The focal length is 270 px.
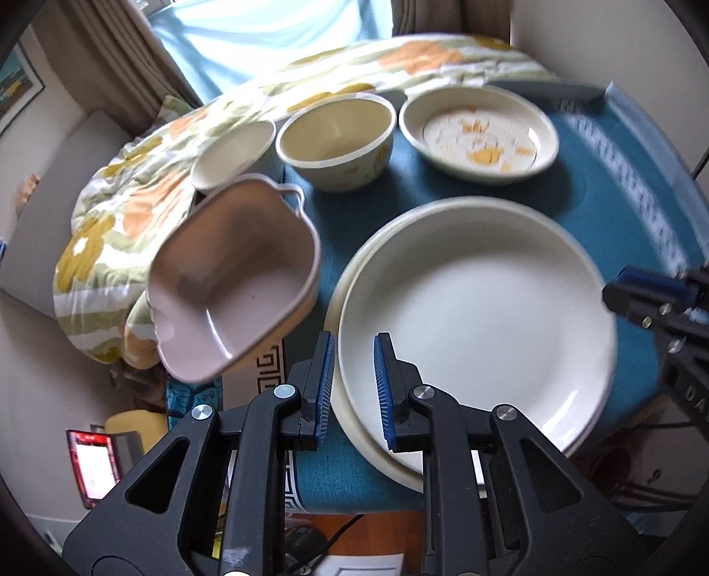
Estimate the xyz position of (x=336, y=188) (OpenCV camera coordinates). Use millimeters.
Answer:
(-17, -76, 234)

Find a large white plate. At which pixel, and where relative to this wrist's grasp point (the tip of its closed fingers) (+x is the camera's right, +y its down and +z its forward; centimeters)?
[476,306], offset (7.9, -1.3, 3.4)

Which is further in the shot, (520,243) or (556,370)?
(520,243)

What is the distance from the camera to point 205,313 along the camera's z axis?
226 millimetres

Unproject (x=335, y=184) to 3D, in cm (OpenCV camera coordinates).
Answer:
(-1.7, -7.7, 22.6)

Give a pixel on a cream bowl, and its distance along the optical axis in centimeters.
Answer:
(337, 139), 26.7 centimeters

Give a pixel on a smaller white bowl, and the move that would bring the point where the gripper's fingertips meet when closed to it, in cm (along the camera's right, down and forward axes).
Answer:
(234, 152), offset (-15.0, -18.5, 16.3)

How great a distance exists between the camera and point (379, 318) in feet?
0.547

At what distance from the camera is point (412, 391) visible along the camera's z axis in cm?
7.5

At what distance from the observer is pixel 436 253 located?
0.179 meters

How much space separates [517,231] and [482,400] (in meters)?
0.114

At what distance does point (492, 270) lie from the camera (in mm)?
171

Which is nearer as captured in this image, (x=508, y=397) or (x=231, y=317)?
(x=508, y=397)

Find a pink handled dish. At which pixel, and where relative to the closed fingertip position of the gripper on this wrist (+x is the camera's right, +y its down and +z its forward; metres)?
(234,287), offset (-0.112, -0.021, 0.105)

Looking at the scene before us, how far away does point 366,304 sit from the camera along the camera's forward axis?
0.539 feet

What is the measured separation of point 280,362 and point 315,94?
2.648 ft

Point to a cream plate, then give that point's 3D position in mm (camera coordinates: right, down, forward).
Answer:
[354,424], at (0, 83, 134)

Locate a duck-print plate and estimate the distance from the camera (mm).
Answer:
[478,133], 252 mm

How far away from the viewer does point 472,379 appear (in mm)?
146

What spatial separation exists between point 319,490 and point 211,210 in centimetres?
24.4

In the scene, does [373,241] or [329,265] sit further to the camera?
[329,265]

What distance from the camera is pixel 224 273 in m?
0.244

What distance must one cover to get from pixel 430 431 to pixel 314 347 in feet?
0.483
